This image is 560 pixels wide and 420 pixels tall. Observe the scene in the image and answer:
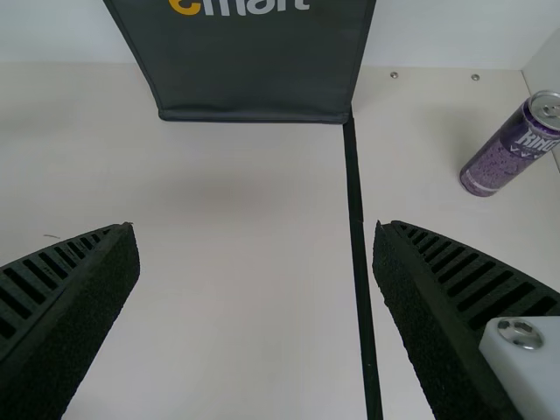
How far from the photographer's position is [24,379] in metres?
0.062

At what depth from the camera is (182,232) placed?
0.461m

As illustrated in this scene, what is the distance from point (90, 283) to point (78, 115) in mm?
559

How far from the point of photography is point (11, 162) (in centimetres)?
50.4

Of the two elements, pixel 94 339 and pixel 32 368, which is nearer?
pixel 32 368

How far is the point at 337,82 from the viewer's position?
0.475 metres

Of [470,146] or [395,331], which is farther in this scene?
[470,146]

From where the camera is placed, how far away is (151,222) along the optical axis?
467mm

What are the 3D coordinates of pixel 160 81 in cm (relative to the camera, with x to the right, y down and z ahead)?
(-16.7, -17.8, 47.6)

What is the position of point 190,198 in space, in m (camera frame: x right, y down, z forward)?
(-0.127, -0.016, 0.483)

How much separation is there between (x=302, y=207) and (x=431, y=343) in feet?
1.332

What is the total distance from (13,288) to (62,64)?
659mm

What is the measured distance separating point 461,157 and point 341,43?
0.258 m

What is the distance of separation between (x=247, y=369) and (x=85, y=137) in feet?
1.362

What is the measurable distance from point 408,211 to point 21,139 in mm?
587

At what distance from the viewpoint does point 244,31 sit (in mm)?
397

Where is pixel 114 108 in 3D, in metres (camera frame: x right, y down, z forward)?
(-0.268, -0.163, 0.549)

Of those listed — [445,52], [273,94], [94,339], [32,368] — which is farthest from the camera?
[445,52]

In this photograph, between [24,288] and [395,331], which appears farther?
[395,331]

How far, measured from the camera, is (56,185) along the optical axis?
0.488 m

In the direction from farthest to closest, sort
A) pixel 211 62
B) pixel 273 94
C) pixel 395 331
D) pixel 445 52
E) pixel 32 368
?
1. pixel 445 52
2. pixel 273 94
3. pixel 211 62
4. pixel 395 331
5. pixel 32 368

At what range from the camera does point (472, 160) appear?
471 mm

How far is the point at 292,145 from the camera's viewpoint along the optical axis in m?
0.523
